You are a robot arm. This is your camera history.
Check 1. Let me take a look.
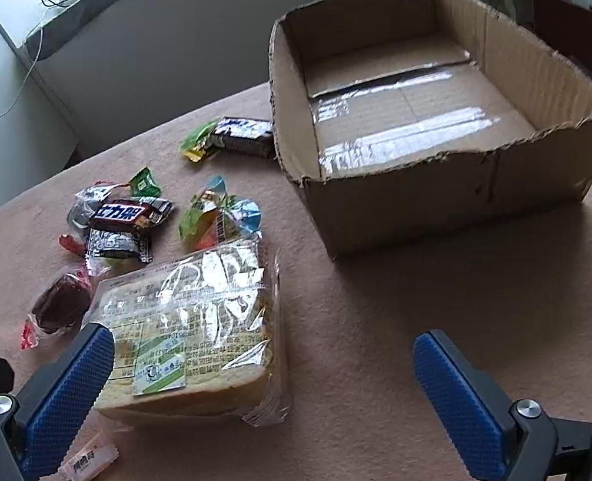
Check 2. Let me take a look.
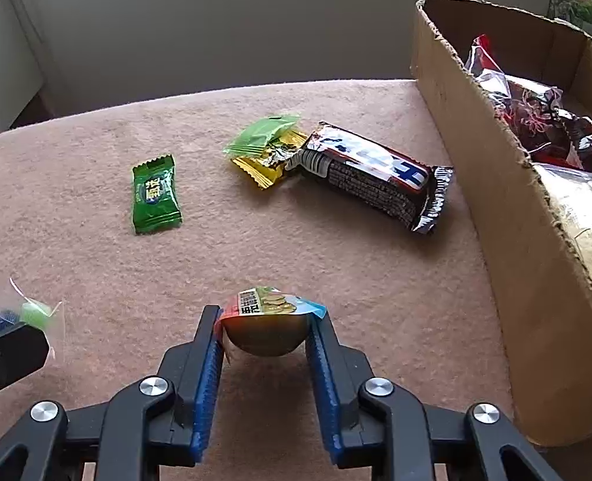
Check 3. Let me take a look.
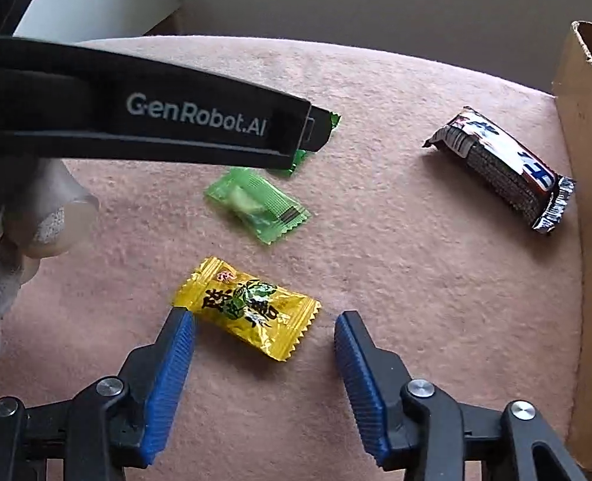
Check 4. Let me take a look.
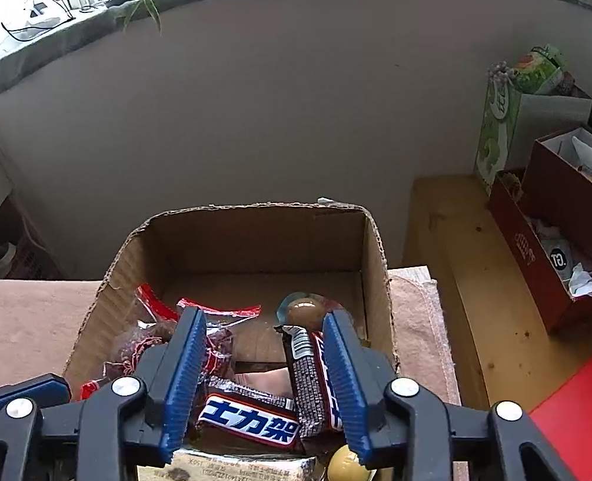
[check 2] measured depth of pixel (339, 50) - 62.6 cm
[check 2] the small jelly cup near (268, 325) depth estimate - 10.8 cm
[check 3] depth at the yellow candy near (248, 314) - 12.5 cm
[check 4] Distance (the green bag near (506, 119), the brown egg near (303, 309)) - 55.8 cm
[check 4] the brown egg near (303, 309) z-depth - 22.9 cm
